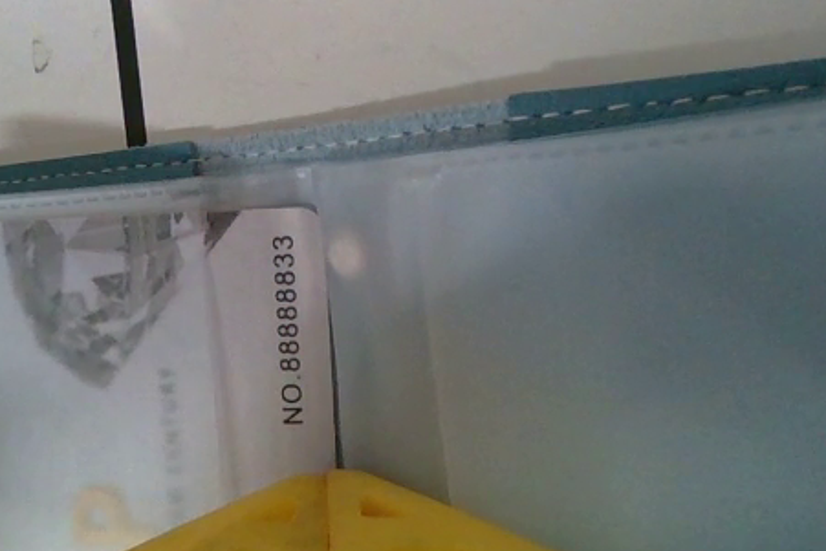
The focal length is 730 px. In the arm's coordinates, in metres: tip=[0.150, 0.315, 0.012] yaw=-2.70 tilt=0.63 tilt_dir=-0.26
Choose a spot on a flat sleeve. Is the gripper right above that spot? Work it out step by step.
Flat sleeve: at (605, 354)
Spot straight below the gripper: (338, 506)
Error right in the image ≈ 0.033 m
Error up in the image ≈ 0.024 m
Image right, in the arm's axes = (cos(yaw), sin(yaw)) = (cos(-2.70), sin(-2.70)) = (-0.904, -0.427)
Image up, in the arm's axes = (-sin(yaw), cos(yaw)) = (0.427, -0.904)
Move = error right × image right + error up × image up = 0.033 × (-0.904, -0.427) + 0.024 × (0.427, -0.904) = (-0.020, -0.036) m
Target = tip + move = (0.150, 0.315) + (-0.020, -0.036) = (0.130, 0.279) m
Length of the move = √((-0.020)² + (-0.036)²) = 0.041 m
Lined up (within 0.02 m)? 0.041 ≥ 0.02, so no
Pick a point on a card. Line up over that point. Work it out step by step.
Card: at (248, 334)
Spot straight below the gripper: (338, 506)
Error right in the image ≈ -0.007 m
Error up in the image ≈ 0.024 m
Image right, in the arm's axes = (cos(yaw), sin(yaw)) = (cos(-2.70), sin(-2.70)) = (-0.904, -0.427)
Image up, in the arm's axes = (-sin(yaw), cos(yaw)) = (0.427, -0.904)
Move = error right × image right + error up × image up = -0.007 × (-0.904, -0.427) + 0.024 × (0.427, -0.904) = (0.017, -0.019) m
Target = tip + move = (0.150, 0.315) + (0.017, -0.019) = (0.167, 0.296) m
Length of the move = √(0.017² + (-0.019)²) = 0.025 m
Lined up already (within 0.02 m)? 0.025 ≥ 0.02, so no
